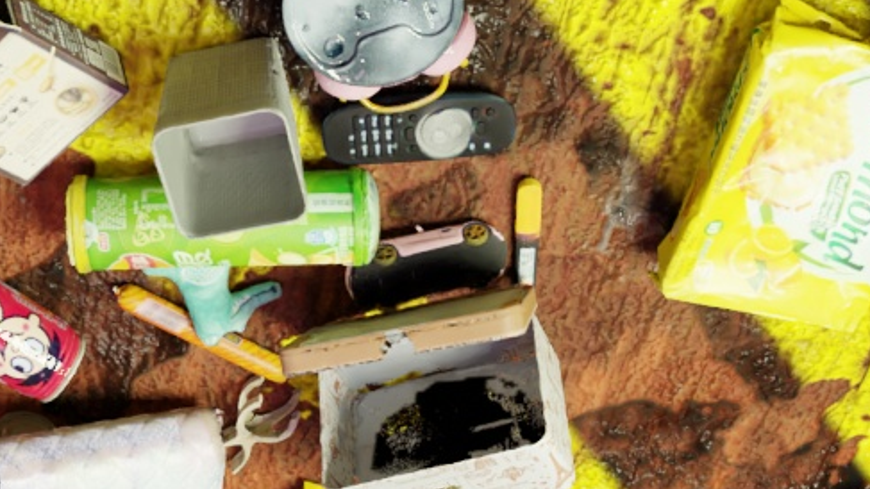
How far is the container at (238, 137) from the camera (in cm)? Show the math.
Edge pixels: (208, 46), (243, 231)
Actual span across the line of sight ≈ 12.7 cm
Span in the image = sqrt((243 - 208)^2 + (231 - 46)^2) = 188 px
Focal length ≈ 1640 px
Depth = focal length * actual span / span in the image = 1640 * 12.7 / 188 = 110.8 cm
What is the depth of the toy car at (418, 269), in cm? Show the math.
Edge pixels: (346, 279), (509, 246)
Actual span across the line of sight ≈ 12.4 cm
Span in the image = sqrt((509 - 346)^2 + (279 - 246)^2) = 166 px
Depth = focal length * actual span / span in the image = 1640 * 12.4 / 166 = 122.5 cm
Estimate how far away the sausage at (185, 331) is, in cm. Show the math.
Edge pixels: (112, 290), (286, 375)
Actual span across the line of sight ≈ 15.0 cm
Span in the image = sqrt((286 - 112)^2 + (375 - 290)^2) = 194 px
Depth = focal length * actual span / span in the image = 1640 * 15.0 / 194 = 126.8 cm
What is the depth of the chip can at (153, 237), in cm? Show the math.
Edge pixels: (65, 223), (380, 217)
Actual span across the line of sight ≈ 22.6 cm
Span in the image = sqrt((380 - 65)^2 + (223 - 217)^2) = 315 px
Depth = focal length * actual span / span in the image = 1640 * 22.6 / 315 = 117.7 cm
